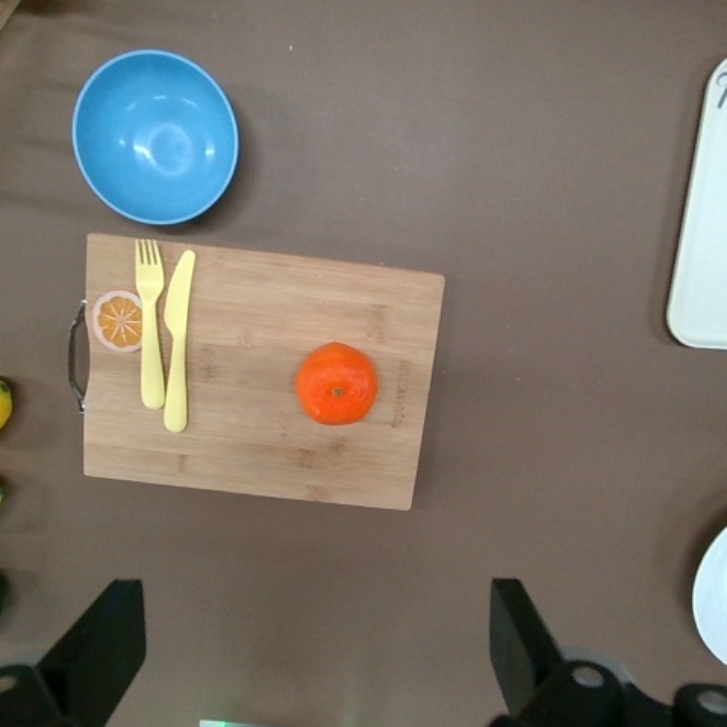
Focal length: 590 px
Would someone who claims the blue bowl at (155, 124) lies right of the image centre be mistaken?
Yes

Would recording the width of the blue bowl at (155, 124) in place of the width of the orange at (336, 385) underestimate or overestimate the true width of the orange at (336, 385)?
Overestimate

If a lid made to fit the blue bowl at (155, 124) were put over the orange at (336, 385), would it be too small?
No

